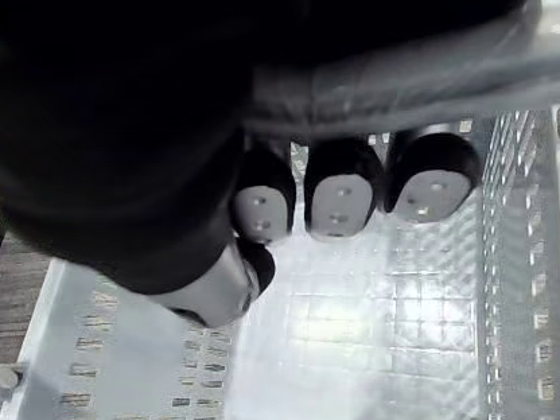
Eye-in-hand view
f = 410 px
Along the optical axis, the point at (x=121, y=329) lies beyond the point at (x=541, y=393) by 0.072 m.
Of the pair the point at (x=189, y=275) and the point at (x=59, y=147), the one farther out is the point at (x=189, y=275).
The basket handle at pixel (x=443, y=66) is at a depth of 0.060 m.
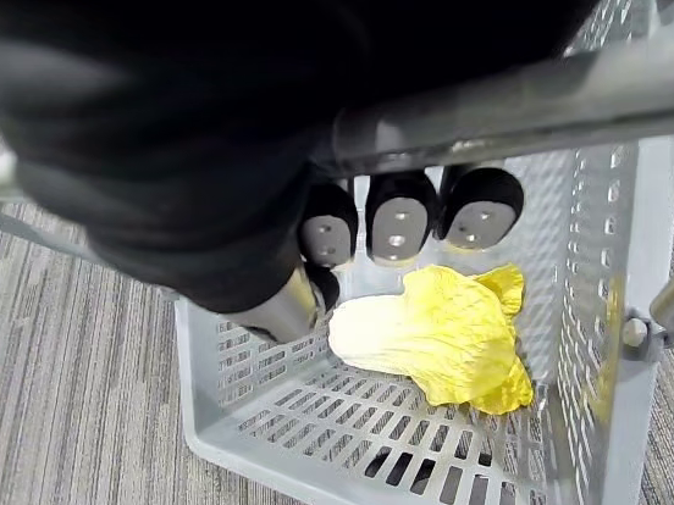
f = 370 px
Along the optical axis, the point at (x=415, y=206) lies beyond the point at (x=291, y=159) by 0.022 m.
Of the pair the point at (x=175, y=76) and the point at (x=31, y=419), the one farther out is the point at (x=31, y=419).
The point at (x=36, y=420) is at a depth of 0.666 m.
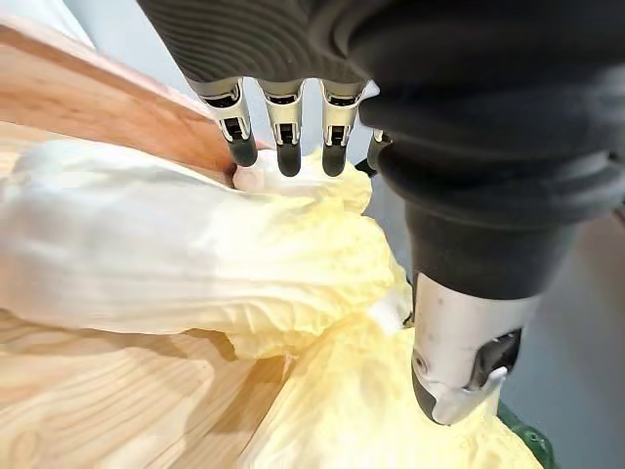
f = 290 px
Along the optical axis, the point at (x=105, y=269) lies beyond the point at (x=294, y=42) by 0.035 m.
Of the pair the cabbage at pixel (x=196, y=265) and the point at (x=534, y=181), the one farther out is the cabbage at pixel (x=196, y=265).
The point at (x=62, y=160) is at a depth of 0.105 m.
